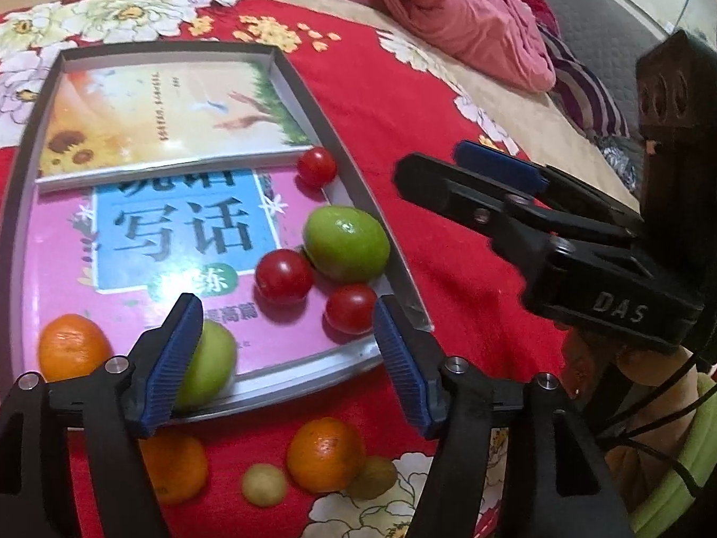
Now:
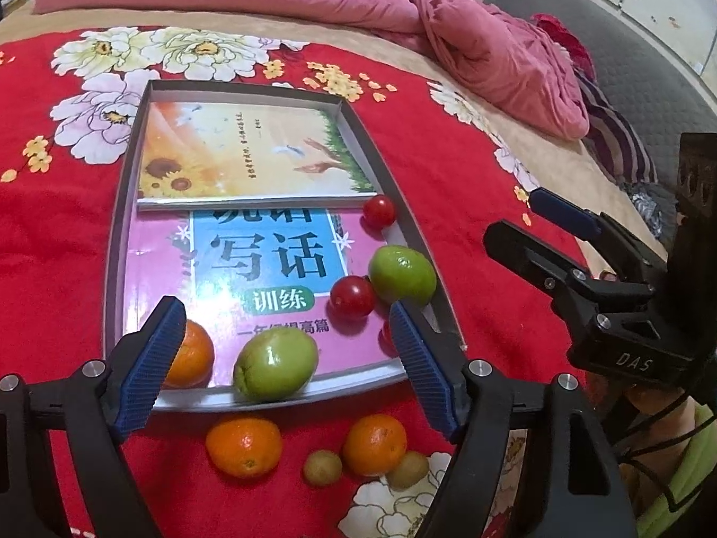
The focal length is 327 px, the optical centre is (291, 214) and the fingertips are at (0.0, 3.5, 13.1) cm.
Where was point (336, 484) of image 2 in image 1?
[284, 502]
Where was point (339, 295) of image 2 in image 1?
[265, 276]
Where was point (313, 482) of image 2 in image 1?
[254, 502]
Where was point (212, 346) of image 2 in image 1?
[109, 345]
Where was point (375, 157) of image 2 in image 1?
[312, 106]
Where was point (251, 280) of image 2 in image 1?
[160, 261]
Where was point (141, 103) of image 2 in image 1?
[49, 75]
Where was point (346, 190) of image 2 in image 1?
[276, 144]
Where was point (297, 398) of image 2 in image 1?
[220, 406]
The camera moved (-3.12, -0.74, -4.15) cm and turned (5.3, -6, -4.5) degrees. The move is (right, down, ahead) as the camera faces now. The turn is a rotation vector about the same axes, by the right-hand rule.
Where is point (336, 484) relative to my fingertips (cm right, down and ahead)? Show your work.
Same point in image 1: (284, 502)
Lens distortion: too large to triangulate
Depth by eye: about 14.8 cm
Right of the camera: about 2.8 cm
Down from the camera: about 16.4 cm
Offset = (right, down, depth) - fingertips = (2.8, 16.4, 14.8) - (0.0, 3.5, 13.1) = (2.8, 12.9, 1.7) cm
Would closing now pinch that exact spot? no
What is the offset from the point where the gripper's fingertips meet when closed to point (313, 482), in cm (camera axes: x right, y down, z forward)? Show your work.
Same point in image 1: (254, 502)
Lens distortion: too large to triangulate
Depth by eye: about 14.2 cm
Right of the camera: about 1.3 cm
Down from the camera: about 15.4 cm
Offset = (right, down, depth) - fingertips = (1.3, 15.4, 14.2) - (0.0, 3.5, 13.1) = (1.3, 11.9, 1.1) cm
Would closing now pinch that exact spot? no
